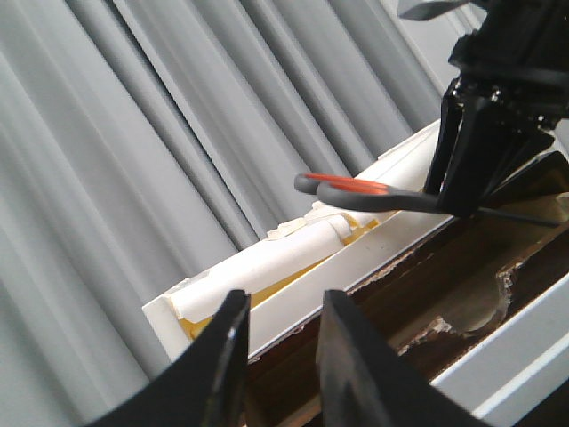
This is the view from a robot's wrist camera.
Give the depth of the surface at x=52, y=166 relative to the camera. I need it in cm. 80.8 cm
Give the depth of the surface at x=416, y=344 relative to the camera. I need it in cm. 22.5 cm
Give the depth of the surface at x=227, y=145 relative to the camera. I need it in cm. 90.8 cm
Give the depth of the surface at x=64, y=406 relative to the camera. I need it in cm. 74.3 cm
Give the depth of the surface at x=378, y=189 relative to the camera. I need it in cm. 28.1 cm
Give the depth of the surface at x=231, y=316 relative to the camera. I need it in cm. 9.7 cm
